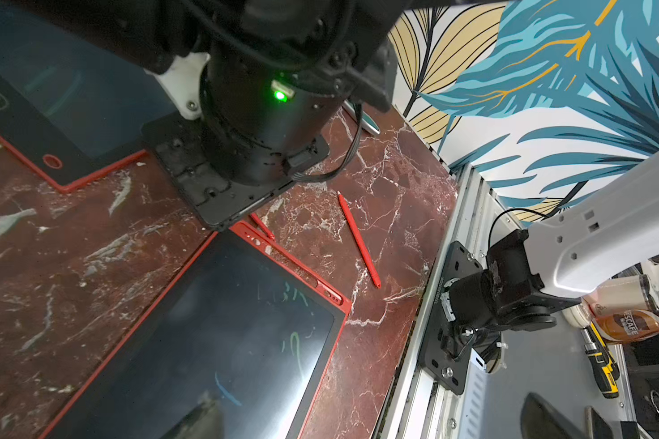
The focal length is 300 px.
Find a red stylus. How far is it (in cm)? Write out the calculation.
Pixel: (344, 205)
Edges: (338, 192), (379, 287)
Size in the image = √((379 − 338)² + (287 − 192)²) = 103 px
Actual size ≈ 11.6 cm
Distance from the camera = focal length × actual size / size in the image = 300 × 11.6 / 103 = 33.8 cm
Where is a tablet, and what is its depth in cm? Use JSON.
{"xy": [63, 102], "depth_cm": 22.5}
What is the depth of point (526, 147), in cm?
55.9
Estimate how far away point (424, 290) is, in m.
0.410
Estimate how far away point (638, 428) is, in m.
0.571
